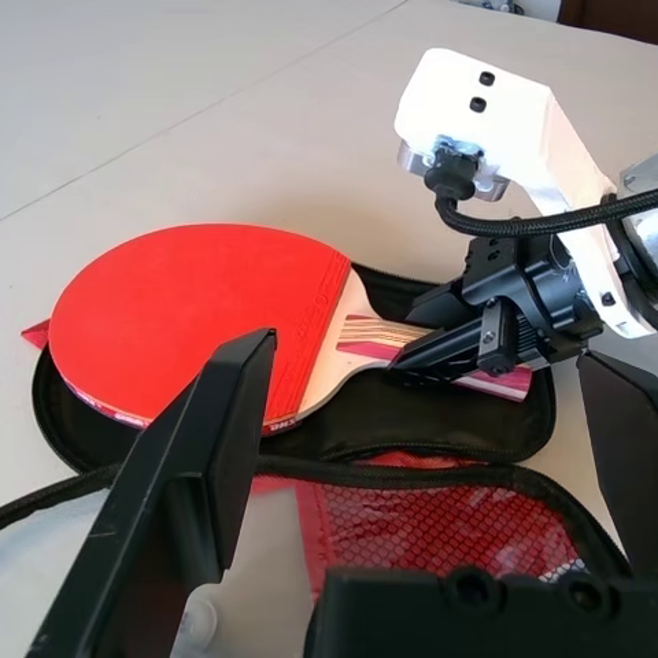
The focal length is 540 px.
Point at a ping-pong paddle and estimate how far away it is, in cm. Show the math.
Pixel: (143, 315)
Edges: (51, 318), (415, 337)
Span in pixels = sqrt((415 - 51)**2 + (337 - 318)**2) = 364 px
Real span ~ 18.7 cm
Depth = focal length * real span / span in pixels = 540 * 18.7 / 364 = 27.7 cm
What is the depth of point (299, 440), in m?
0.271
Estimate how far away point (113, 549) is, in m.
0.066
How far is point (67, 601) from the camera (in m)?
0.060
